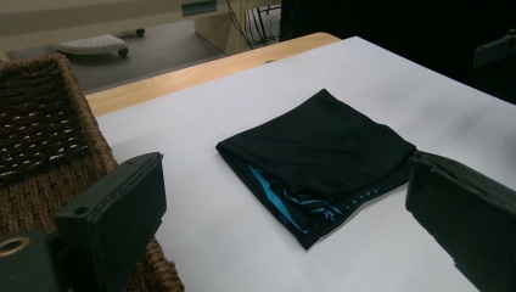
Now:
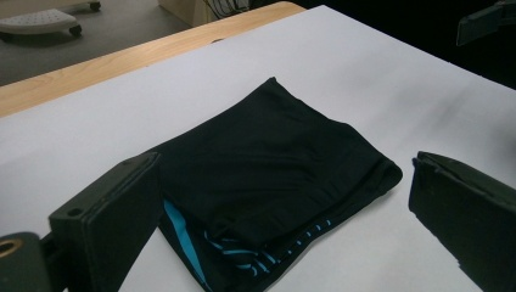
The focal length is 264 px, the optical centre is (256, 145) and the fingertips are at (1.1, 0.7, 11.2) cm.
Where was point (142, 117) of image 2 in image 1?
[224, 113]
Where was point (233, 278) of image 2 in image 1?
[310, 218]
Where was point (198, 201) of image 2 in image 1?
[280, 168]
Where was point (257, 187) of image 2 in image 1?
[320, 163]
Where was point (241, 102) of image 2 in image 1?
[301, 106]
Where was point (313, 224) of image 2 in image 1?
[364, 190]
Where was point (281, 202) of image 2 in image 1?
[340, 173]
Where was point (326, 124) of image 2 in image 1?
[369, 123]
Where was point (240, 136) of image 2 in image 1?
[303, 129]
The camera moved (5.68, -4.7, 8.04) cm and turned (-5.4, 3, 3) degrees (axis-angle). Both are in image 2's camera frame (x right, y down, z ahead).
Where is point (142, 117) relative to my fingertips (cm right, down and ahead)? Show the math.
Match in image 1: (224, 113)
Lens distortion: small
With the camera's turn undone = (224, 113) rotated by (5.4, -3, -3) degrees = (207, 89)
Parallax in x = 207 - 142 = 65 px
Pixels from centre = 207 - 256 = -49 px
Depth = (focal length × move right - pixels from centre × move ahead) / parallax = (264 × 5.68 - (-49) × 8.04) / 65 = (1499.52 - (-393.96)) / 65 = 1893.48 / 65 = 29.1 cm
Right of the camera = (x - centre x) × depth / focal length = (142 - 256) × 29.1 / 264 = -12.6 cm
Down from the camera = (y - centre y) × depth / focal length = (117 - 145) × 29.1 / 264 = -3.1 cm
Offset = (right, down, depth) - fingertips = (-12.6, -3.1, 29.1) - (1.1, 0.7, 11.2) = (-13.7, -3.8, 17.9) cm
Between the fingers? no
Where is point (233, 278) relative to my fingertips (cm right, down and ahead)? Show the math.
Match in image 1: (310, 218)
Lens distortion: small
With the camera's turn undone = (310, 218) rotated by (5.4, -3, -3) degrees = (298, 189)
Parallax in y = 189 - 278 = -89 px
Pixels from centre = 189 - 145 = 44 px
Depth = (focal length × move down - pixels from centre × move ahead) / parallax = (264 × (-4.7) - 44 × 8.04) / (-89) = (-1240.8 - 353.76) / (-89) = -1594.56 / (-89) = 17.9 cm
Right of the camera = (x - centre x) × depth / focal length = (233 - 256) × 17.9 / 264 = -1.6 cm
Down from the camera = (y - centre y) × depth / focal length = (278 - 145) × 17.9 / 264 = 9.0 cm
Offset = (right, down, depth) - fingertips = (-1.6, 9.0, 17.9) - (1.1, 0.7, 11.2) = (-2.7, 8.3, 6.7) cm
Between the fingers? no
